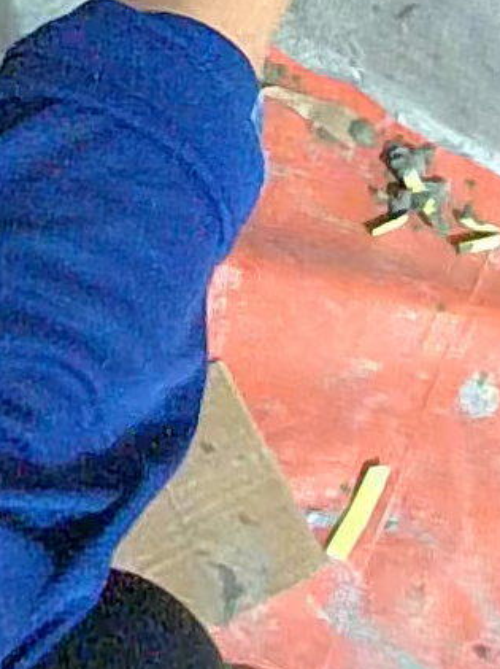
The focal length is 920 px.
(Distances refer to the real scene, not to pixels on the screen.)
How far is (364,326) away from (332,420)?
65 mm

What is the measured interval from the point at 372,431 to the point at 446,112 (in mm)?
238

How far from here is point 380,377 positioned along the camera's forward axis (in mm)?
616

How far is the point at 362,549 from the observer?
1.907ft

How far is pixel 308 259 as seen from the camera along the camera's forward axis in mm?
634

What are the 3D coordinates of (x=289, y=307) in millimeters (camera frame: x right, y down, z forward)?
(27, -20, 623)

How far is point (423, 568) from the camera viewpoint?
0.580 metres

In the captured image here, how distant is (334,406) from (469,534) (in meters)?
0.112

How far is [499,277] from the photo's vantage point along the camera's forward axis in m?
0.631

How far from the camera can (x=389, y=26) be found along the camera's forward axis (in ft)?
2.016

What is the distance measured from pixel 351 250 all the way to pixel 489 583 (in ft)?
0.746

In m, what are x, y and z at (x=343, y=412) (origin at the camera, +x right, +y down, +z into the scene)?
(0.061, 0.048, 0.611)

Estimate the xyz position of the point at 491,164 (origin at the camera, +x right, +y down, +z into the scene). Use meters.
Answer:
(0.178, -0.125, 0.662)

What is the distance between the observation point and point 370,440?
1.987 feet

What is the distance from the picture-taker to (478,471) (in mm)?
597

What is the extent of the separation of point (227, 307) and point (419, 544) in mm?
190

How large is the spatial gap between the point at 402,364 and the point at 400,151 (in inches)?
6.45

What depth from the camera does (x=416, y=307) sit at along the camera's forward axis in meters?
0.618
